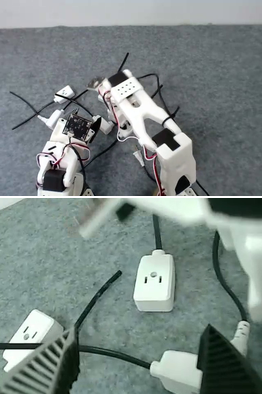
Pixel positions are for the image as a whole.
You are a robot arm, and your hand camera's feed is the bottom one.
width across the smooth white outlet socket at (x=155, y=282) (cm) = 3.1
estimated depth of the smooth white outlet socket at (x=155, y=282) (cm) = 24.7
